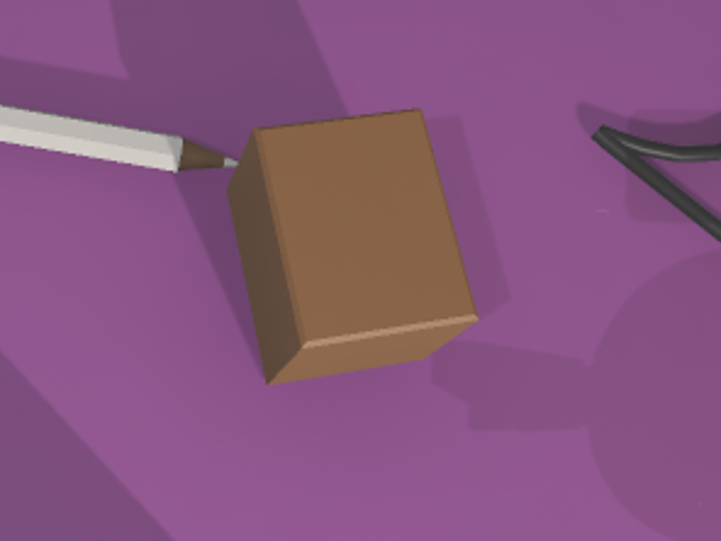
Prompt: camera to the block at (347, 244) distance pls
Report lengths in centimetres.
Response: approx. 26 centimetres

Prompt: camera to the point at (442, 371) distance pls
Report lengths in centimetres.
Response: approx. 31 centimetres

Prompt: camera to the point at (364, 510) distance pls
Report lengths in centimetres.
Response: approx. 29 centimetres

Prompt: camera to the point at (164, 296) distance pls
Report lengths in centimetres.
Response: approx. 29 centimetres

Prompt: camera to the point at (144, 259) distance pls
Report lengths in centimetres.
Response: approx. 29 centimetres

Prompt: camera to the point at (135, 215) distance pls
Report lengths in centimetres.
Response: approx. 30 centimetres

